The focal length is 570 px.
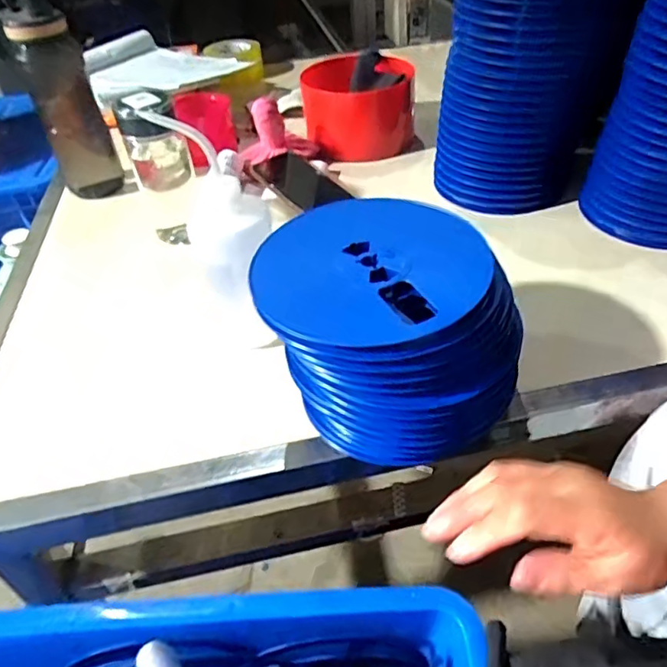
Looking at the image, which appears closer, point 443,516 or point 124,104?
point 443,516

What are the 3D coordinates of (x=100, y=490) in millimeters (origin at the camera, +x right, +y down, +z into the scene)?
(-180, 121, 458)

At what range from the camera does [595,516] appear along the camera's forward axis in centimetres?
30.6

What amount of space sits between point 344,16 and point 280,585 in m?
2.259

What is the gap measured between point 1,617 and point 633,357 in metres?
0.540

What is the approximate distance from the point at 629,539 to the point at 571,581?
0.038 m

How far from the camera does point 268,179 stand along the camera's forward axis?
79.6 centimetres

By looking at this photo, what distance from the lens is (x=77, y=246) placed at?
79.6 cm

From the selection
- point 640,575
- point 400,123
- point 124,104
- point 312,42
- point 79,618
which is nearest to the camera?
point 640,575

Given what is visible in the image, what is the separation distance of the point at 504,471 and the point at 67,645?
332 millimetres

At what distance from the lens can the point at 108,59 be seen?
1.046 meters

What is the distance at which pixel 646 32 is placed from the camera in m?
0.519

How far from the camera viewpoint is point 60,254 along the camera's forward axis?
79.8 cm

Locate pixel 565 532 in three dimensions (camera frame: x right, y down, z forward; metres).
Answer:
(0.124, 0.105, 0.302)

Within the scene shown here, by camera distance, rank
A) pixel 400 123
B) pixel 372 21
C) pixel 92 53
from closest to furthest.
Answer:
pixel 400 123
pixel 92 53
pixel 372 21

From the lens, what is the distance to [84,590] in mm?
567

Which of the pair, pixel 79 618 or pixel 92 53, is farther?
pixel 92 53

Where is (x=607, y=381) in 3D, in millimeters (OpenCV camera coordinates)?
(242, 42, 492)

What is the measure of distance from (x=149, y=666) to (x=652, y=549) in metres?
0.288

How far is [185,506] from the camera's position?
463mm

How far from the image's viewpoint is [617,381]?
49.1 cm

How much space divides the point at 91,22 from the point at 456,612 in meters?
1.699

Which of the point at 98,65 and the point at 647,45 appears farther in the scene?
the point at 98,65
